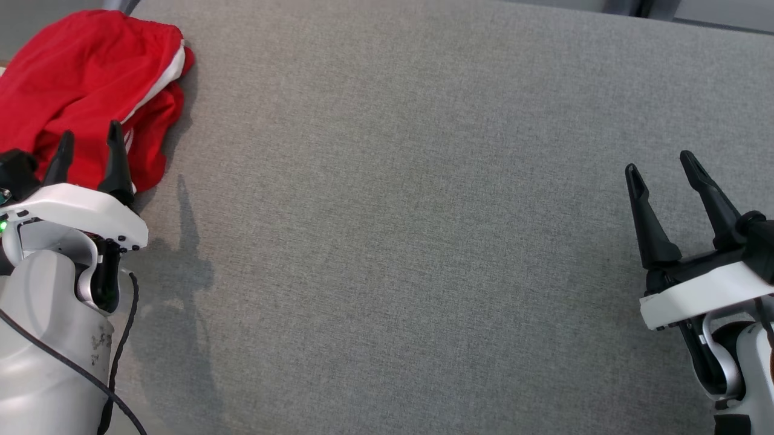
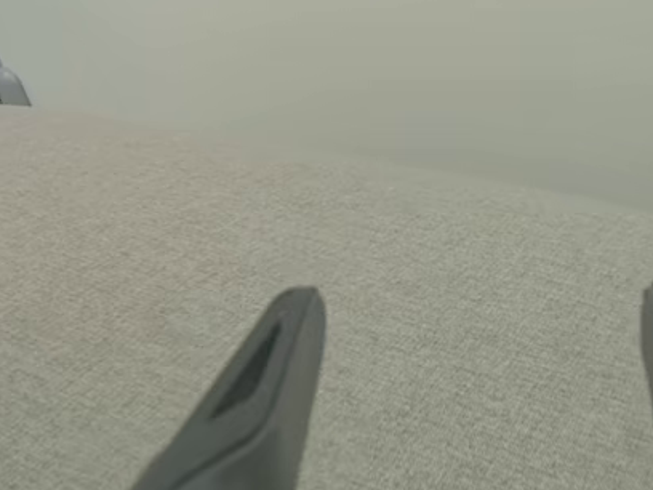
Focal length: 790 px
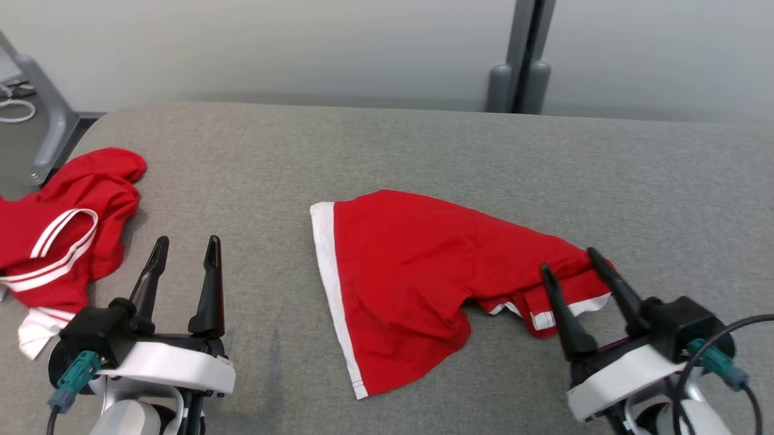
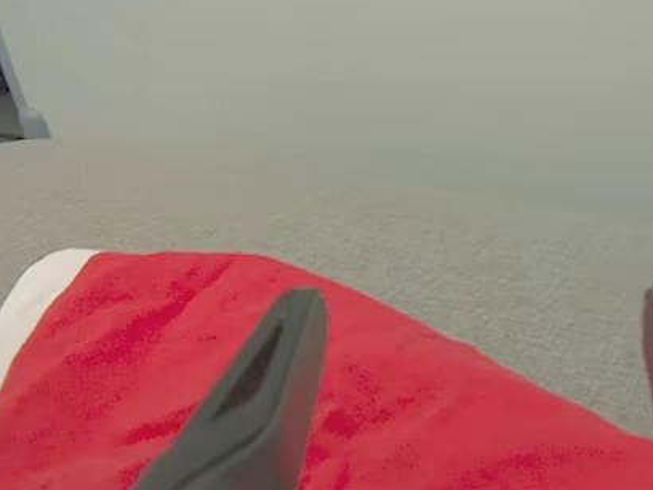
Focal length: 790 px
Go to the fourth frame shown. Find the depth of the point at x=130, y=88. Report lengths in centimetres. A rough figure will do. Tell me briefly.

Close to 102 cm.

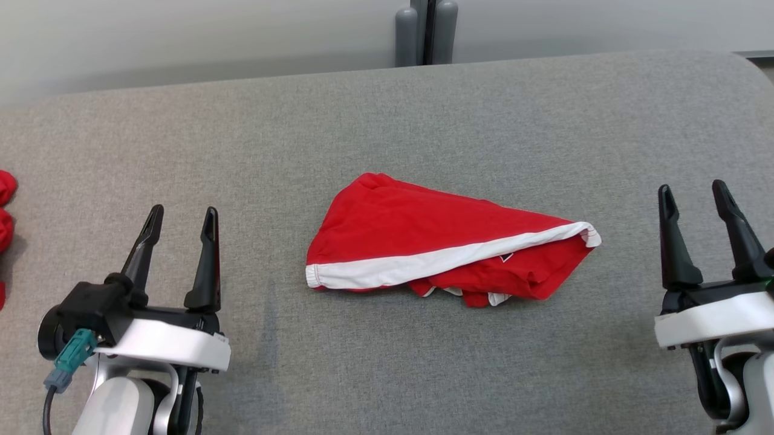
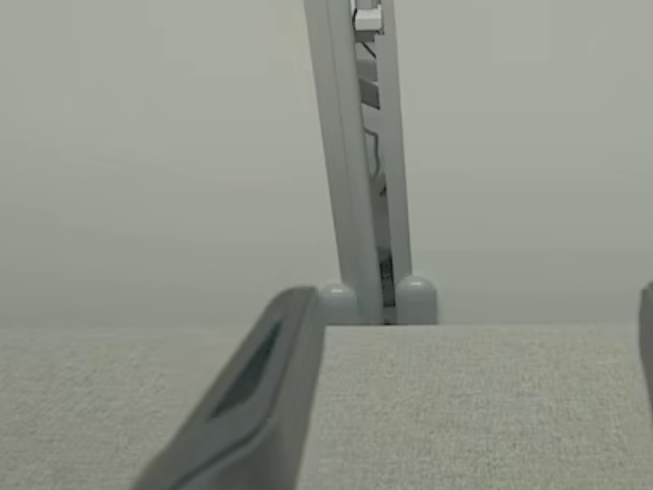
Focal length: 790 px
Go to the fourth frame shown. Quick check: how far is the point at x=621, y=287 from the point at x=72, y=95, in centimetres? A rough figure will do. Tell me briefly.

They're about 89 cm apart.

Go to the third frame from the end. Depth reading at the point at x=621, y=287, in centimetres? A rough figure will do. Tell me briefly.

It's roughly 35 cm from the lens.

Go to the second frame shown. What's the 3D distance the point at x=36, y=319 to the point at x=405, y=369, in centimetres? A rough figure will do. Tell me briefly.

Looks like 14 cm.

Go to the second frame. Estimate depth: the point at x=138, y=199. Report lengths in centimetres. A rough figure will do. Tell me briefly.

It's roughly 39 cm from the lens.

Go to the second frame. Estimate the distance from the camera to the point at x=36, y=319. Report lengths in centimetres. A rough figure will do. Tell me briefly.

The camera is 31 cm from the point at x=36, y=319.

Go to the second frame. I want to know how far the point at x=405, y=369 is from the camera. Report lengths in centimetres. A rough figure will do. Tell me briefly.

Roughly 24 cm.

